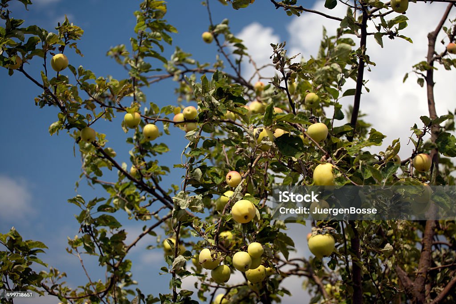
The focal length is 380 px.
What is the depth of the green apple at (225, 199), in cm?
279.9
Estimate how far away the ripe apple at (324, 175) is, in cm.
209.8
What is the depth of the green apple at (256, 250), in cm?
230.9
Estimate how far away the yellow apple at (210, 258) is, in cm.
233.2
